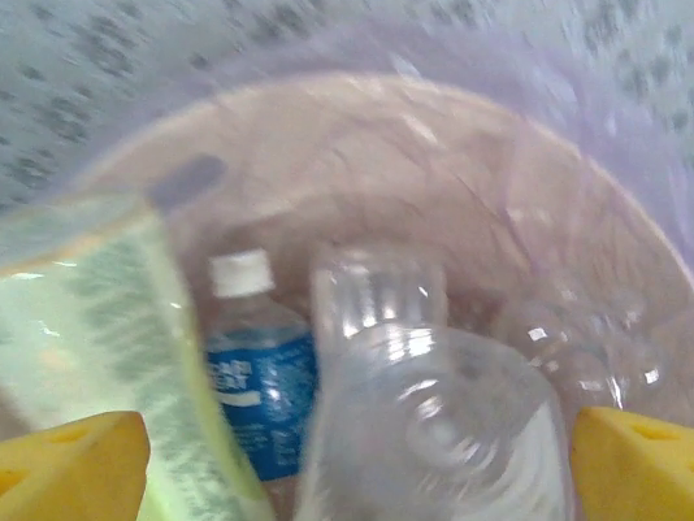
more remote of the pale green bottle at pixel (111, 325) and the blue-label bottle at pixel (259, 382)	the blue-label bottle
more remote of the point at (24, 450) and the point at (220, 507)	the point at (220, 507)
more remote of the point at (29, 117) and the point at (451, 189)	the point at (29, 117)
more remote of the point at (312, 356) and the point at (5, 159)	the point at (5, 159)
distance the blue-label bottle at pixel (259, 382) to the pale green bottle at pixel (111, 325)	10.5 cm
